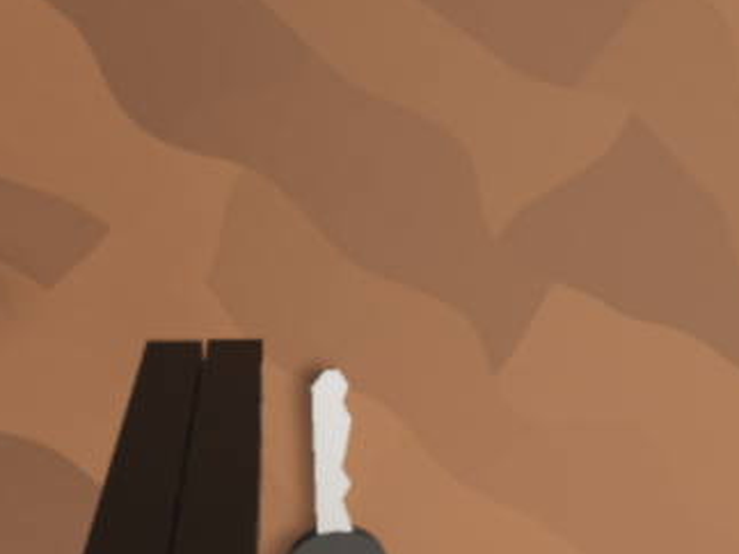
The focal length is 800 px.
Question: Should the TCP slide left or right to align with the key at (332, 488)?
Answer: For alignment with the key at (332, 488), the direction of travel is right.

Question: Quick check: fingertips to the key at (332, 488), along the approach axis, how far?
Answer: For the fingertips to be even with the key at (332, 488), the arm must advance 2.3 centimetres.

